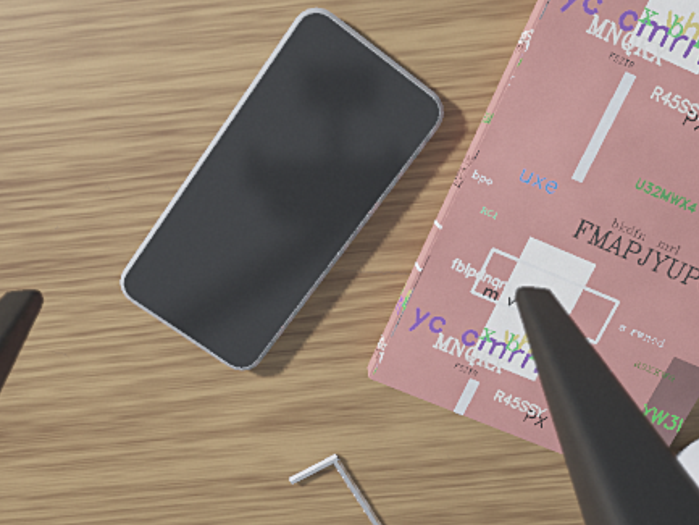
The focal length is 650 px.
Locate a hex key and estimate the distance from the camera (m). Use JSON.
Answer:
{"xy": [354, 491], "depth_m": 0.308}

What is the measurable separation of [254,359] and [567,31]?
0.607 ft

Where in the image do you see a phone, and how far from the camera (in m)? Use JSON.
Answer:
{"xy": [281, 189], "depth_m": 0.265}

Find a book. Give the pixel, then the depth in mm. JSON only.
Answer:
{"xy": [594, 199], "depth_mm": 265}

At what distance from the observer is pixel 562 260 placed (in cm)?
27.1

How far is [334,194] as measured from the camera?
0.266m

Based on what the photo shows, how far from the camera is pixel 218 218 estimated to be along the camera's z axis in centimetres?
26.8

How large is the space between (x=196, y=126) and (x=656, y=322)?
21.1 cm

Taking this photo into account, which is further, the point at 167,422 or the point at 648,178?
the point at 167,422

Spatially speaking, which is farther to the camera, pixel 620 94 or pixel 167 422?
pixel 167 422

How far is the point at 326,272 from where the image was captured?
0.905 ft

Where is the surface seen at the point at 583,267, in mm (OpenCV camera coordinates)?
(98, 2, 272)

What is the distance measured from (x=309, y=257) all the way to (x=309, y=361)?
0.051 metres

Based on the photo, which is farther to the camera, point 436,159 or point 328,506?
point 328,506

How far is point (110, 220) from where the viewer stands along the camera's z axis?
27.6cm

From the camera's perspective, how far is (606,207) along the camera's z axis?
266 millimetres

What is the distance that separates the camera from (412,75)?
0.861 feet

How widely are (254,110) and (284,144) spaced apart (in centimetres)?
1.8

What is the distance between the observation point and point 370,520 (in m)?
0.316

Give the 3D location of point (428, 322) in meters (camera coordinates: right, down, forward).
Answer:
(0.034, 0.025, 0.277)
